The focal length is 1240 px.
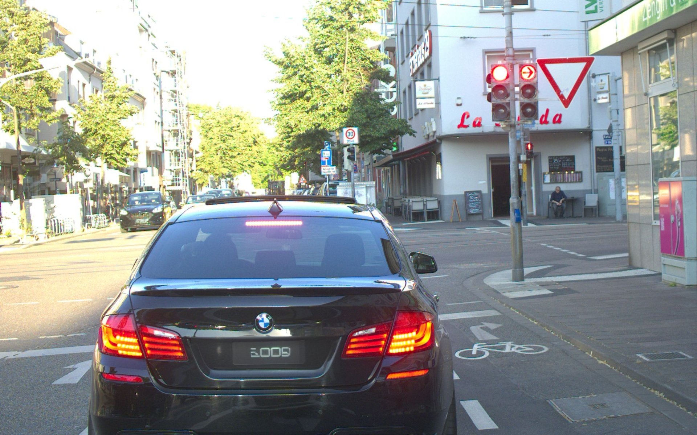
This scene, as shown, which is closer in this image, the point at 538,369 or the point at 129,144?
the point at 538,369

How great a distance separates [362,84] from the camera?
50585 millimetres

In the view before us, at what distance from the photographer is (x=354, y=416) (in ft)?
18.3

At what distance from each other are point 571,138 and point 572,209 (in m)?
2.67

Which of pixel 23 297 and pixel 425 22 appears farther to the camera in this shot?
pixel 425 22

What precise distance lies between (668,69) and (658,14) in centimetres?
181

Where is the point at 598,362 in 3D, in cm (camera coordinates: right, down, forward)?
(205, 121, 1009)

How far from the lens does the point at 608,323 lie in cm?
1230

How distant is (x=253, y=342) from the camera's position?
18.1ft

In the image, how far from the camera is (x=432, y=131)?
55.4 metres

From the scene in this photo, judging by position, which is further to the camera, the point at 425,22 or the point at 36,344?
the point at 425,22

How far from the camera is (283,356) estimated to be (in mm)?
5681

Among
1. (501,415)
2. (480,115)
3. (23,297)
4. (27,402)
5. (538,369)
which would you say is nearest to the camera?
(501,415)

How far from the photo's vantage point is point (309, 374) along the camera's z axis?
564cm

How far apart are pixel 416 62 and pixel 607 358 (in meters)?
53.2

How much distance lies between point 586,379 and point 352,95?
135ft

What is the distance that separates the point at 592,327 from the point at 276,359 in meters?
6.97

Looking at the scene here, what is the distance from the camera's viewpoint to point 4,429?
8.23 metres

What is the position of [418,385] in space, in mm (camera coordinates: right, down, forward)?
(325, 777, 5621)

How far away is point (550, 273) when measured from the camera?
63.9 ft

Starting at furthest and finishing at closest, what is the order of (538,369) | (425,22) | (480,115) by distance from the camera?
1. (425,22)
2. (480,115)
3. (538,369)

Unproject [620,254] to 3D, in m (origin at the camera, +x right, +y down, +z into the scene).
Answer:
(5.16, 0.77, 23.36)

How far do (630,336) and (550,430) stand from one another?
12.7 ft
